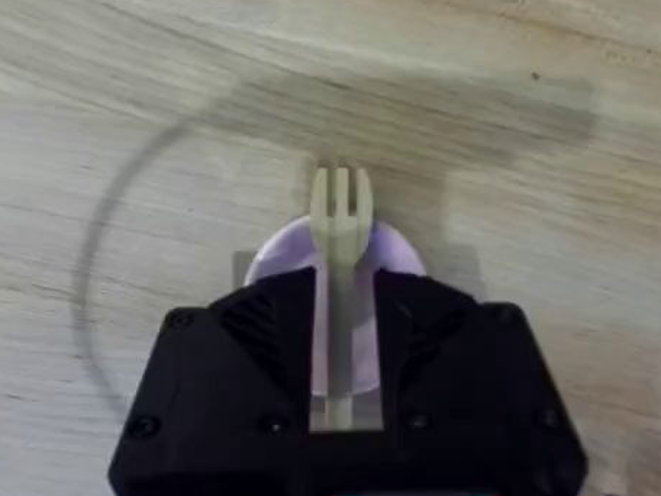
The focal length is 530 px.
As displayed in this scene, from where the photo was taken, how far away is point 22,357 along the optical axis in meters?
0.23

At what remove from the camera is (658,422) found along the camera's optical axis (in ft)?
0.83

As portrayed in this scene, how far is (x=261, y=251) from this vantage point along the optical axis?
221 mm

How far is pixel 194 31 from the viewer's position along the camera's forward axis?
21.9cm

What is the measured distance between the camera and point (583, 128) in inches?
9.23

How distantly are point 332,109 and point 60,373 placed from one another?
0.535 ft

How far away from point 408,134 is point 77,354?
0.562ft

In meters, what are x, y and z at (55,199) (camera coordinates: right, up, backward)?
(-0.115, 0.020, -0.223)

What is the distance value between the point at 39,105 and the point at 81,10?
42 millimetres

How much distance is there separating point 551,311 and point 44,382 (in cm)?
22.7

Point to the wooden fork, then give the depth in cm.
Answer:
[341, 208], 21.9 cm

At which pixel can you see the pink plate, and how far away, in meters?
[405,255], 0.225 meters

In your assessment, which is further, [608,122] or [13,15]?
[608,122]

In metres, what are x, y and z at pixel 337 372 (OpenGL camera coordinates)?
(0.003, -0.051, -0.218)

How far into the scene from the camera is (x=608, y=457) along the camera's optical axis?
0.827 feet

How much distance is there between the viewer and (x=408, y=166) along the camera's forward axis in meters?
0.23

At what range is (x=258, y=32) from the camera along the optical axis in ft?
0.72

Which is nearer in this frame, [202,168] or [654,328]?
[202,168]
